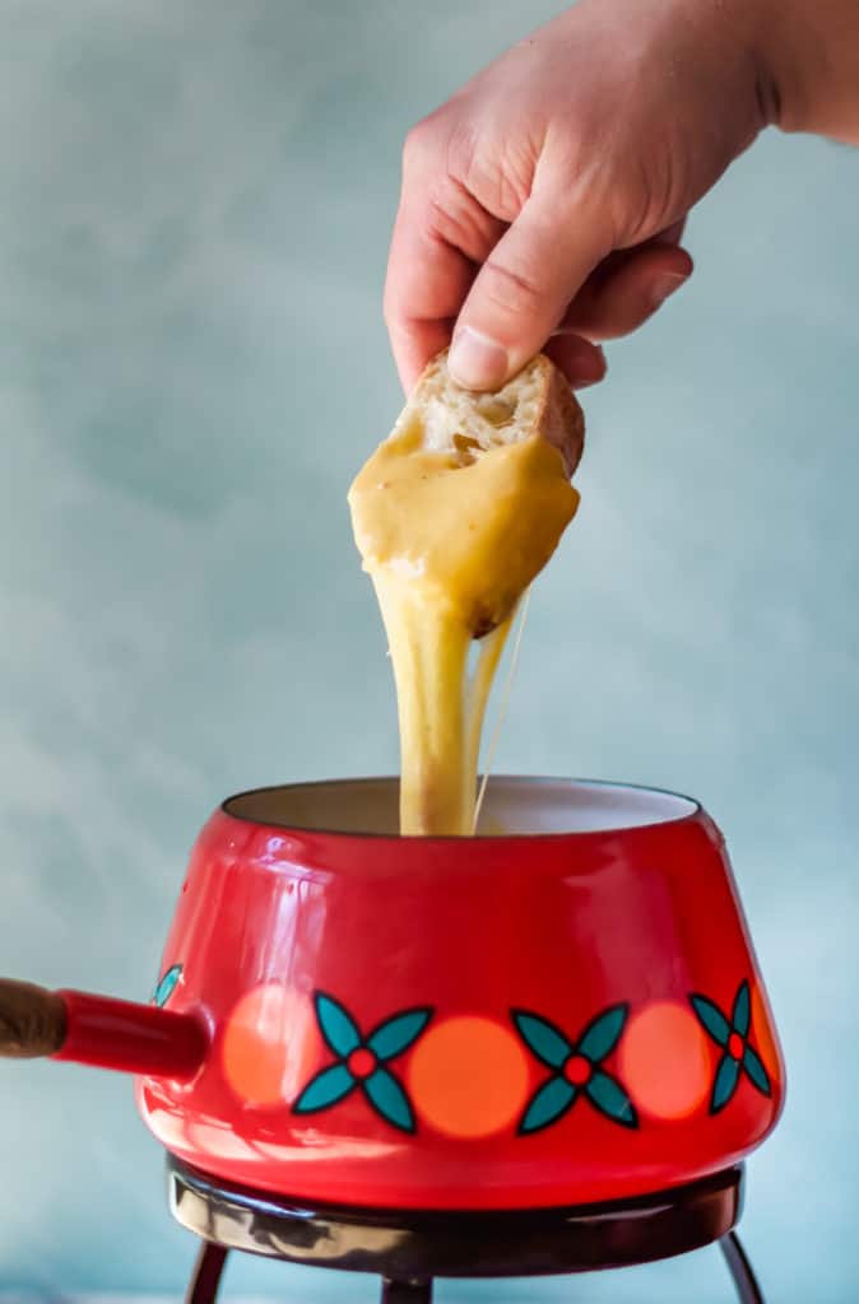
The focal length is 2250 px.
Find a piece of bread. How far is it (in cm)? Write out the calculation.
Position in the image: (496, 413)
Opposite edges: (405, 408), (584, 417)
Size in pixels = sqrt((584 - 405)^2 + (417 - 408)^2) = 179 px
Physical size: about 5.6 cm
Distance from the camera = focal length * physical size / size in pixels = 2250 * 5.6 / 179 = 70.4 cm
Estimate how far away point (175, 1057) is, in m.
0.592
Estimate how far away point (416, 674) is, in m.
0.668
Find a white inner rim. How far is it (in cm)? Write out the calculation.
Position in the image: (495, 811)
Opposite edges: (224, 804), (695, 807)
Size in pixels = sqrt((695 - 224)^2 + (807 - 804)^2) = 471 px
Physical size: about 14.7 cm
Distance from the camera = focal length * physical size / size in pixels = 2250 * 14.7 / 471 = 70.2 cm
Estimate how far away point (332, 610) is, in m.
1.011
